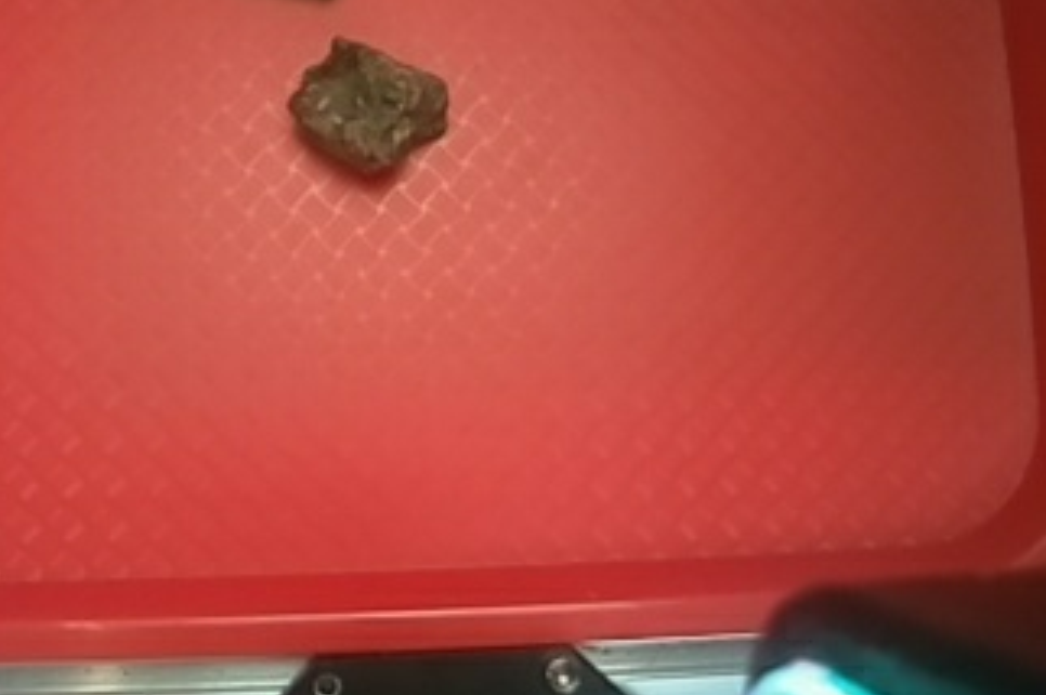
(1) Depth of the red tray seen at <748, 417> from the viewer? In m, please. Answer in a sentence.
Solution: The red tray seen at <748, 417> appears at a camera distance of 0.27 meters.
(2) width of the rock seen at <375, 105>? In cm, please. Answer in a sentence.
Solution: The width of the rock seen at <375, 105> is 4 centimeters.
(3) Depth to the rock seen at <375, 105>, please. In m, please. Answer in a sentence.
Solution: The depth of the rock seen at <375, 105> is 0.26 meters.
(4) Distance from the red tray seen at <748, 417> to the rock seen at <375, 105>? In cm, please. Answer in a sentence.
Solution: The distance from the rock seen at <375, 105> to the red tray seen at <748, 417> is 12 centimeters.
